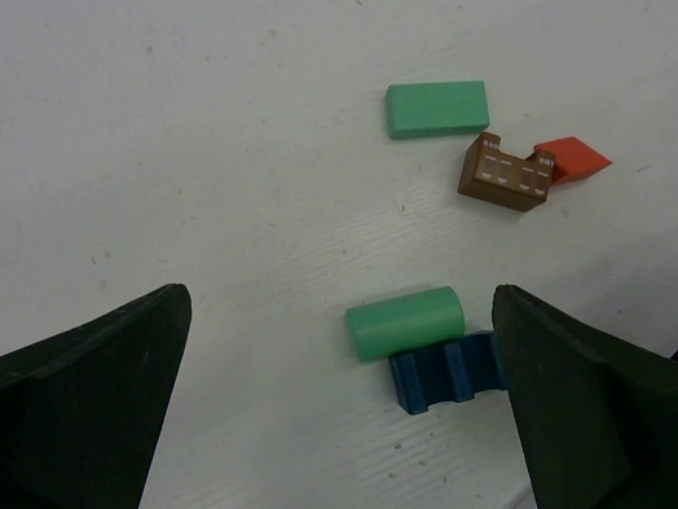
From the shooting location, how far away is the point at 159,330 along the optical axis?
13.3 centimetres

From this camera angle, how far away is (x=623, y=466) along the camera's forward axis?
74 mm

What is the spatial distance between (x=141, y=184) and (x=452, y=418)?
22.1cm

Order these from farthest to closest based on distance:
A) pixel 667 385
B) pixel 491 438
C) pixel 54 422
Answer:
pixel 491 438 → pixel 54 422 → pixel 667 385

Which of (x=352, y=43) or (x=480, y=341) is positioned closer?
(x=480, y=341)

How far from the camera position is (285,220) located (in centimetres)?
29.3

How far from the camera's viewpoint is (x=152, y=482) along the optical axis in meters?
0.269

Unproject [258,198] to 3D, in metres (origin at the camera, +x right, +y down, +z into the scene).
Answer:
(-0.046, -0.032, 0.294)

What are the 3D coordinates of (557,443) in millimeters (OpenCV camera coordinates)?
(44, 38, 101)

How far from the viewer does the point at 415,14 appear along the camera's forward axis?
12.50 inches

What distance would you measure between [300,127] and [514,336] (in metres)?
0.209

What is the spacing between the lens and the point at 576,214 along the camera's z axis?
0.308m

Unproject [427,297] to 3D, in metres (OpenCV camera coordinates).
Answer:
(0.048, 0.023, 0.269)

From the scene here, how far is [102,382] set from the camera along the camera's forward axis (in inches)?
4.17

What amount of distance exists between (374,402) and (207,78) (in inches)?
8.38

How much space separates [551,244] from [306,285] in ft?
0.500

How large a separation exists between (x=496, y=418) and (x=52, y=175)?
288mm

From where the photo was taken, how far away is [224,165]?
29.5 cm

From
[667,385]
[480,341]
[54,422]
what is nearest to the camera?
[667,385]

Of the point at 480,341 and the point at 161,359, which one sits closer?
the point at 161,359

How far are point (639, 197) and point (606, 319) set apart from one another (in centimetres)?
8.4

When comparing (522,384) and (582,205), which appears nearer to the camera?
(522,384)

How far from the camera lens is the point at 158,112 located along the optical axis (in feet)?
0.977
